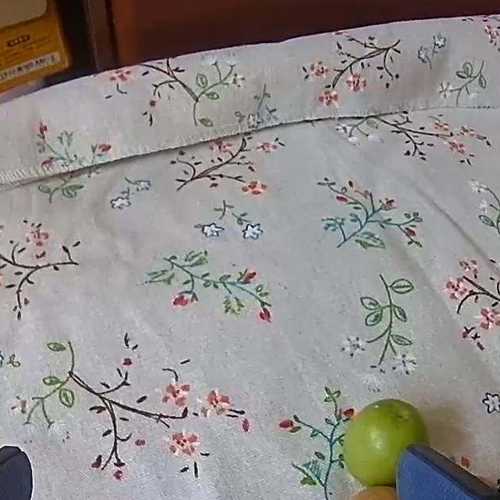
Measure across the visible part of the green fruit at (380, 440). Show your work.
Physical size ≈ 3.1 cm
Opposite edges: (353, 476), (409, 404)
Size in pixels = sqrt((409 - 353)^2 + (476 - 404)^2) = 91 px
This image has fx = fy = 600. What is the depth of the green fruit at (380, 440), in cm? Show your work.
Depth = focal length * physical size / size in pixels = 600 * 3.1 / 91 = 20.4 cm
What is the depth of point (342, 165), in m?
0.304
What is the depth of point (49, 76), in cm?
46.8
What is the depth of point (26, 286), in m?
0.262
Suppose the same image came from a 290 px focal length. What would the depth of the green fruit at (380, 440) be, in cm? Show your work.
Depth = focal length * physical size / size in pixels = 290 * 3.1 / 91 = 9.9 cm
